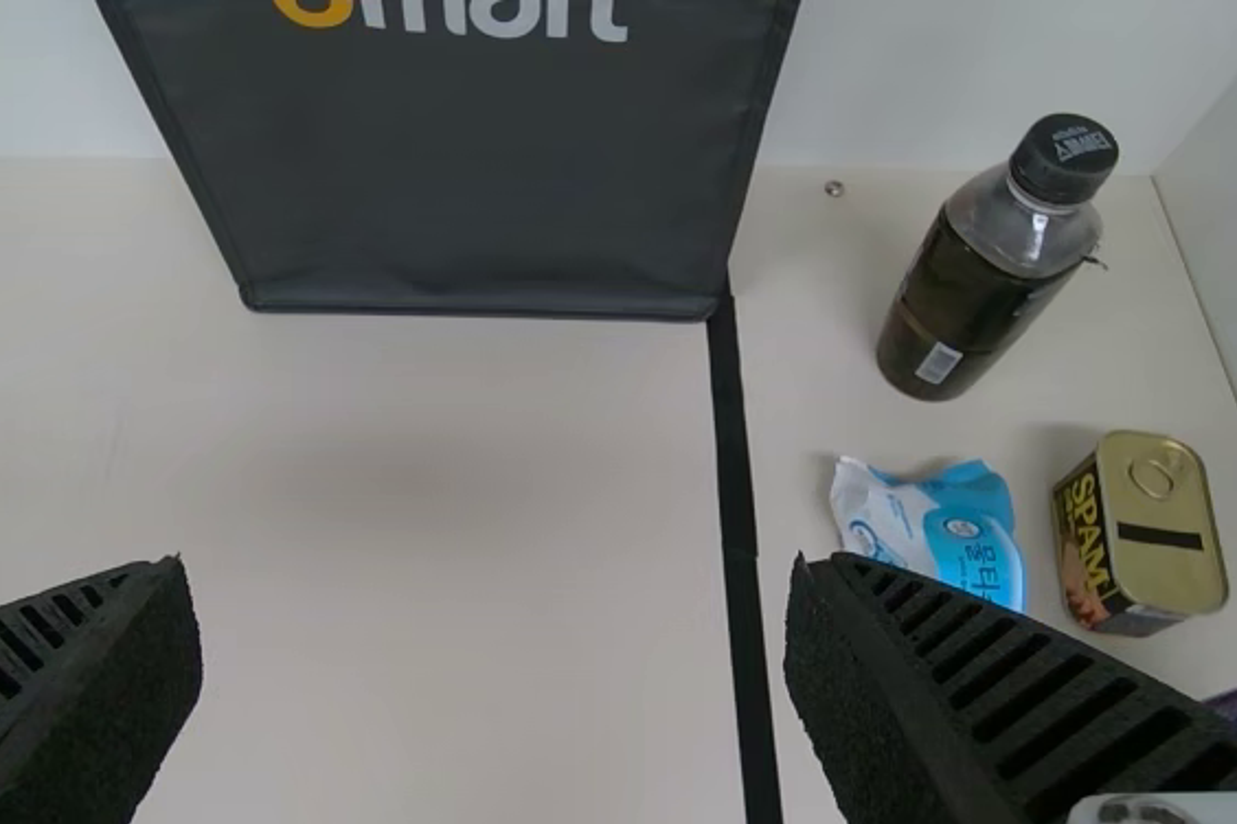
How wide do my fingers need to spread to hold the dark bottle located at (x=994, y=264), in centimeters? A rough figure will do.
about 7 cm
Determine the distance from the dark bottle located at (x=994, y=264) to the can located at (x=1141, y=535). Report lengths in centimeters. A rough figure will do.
about 16 cm
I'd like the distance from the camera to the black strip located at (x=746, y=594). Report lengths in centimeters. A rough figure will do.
about 47 cm
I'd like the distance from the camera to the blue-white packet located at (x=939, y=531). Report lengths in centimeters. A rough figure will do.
about 43 cm
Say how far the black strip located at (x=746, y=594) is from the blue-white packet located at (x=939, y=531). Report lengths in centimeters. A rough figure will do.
about 10 cm
